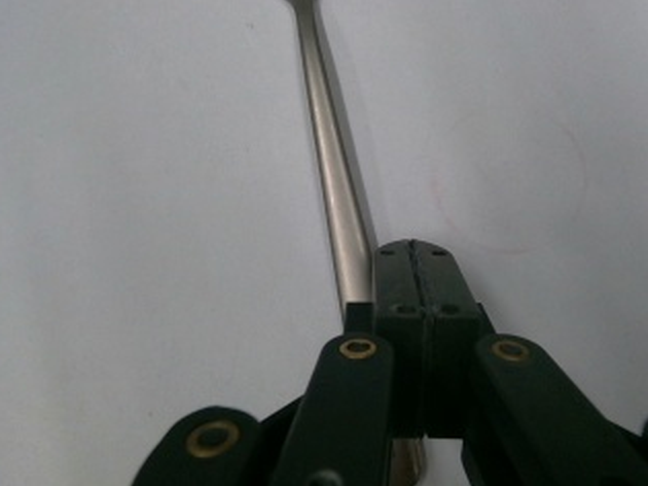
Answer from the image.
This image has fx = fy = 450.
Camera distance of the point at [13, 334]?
roughly 12.6 cm

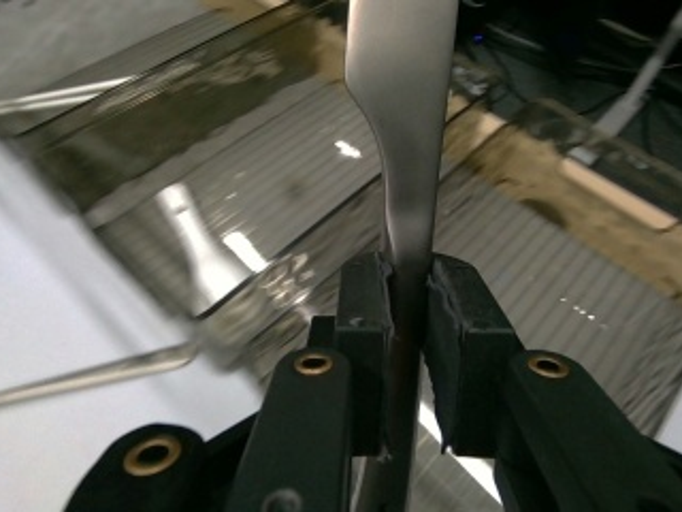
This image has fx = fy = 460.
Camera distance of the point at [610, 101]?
roughly 149.2 cm

